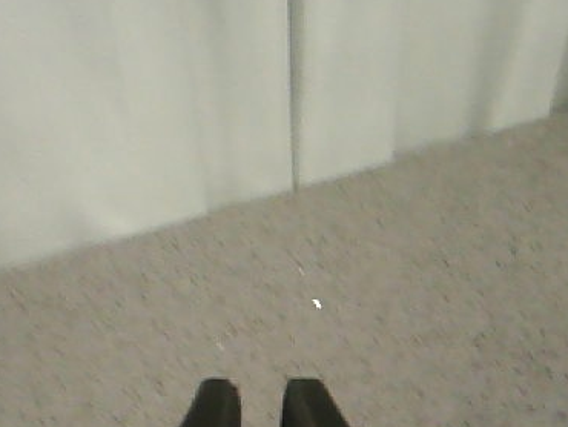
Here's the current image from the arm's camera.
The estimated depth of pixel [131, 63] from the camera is 17.6 in.
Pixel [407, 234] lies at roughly 21.3 in from the camera.
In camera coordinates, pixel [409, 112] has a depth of 23.8 in.
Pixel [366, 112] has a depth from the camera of 22.0 in.
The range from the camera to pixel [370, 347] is 18.0 in.
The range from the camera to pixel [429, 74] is 23.3 in.
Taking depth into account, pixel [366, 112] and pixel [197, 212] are 5.7 in apart.
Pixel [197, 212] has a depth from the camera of 21.3 in.
